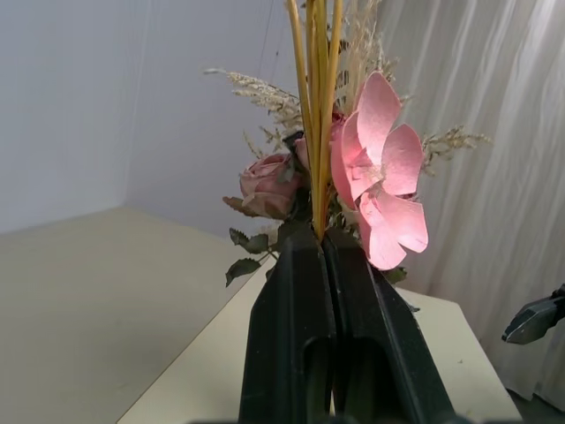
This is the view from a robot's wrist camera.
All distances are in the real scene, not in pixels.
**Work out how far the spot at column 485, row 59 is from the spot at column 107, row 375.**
60.5 in

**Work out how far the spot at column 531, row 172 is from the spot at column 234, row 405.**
56.2 in

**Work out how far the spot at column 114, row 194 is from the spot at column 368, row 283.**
33.5 in

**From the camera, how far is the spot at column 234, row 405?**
13.0 in

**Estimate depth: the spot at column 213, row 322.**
18.0 in

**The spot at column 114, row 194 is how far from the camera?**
31.9 in

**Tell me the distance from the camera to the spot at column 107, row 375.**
13.0 in

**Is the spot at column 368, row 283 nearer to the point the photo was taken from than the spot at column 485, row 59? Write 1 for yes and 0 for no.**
1

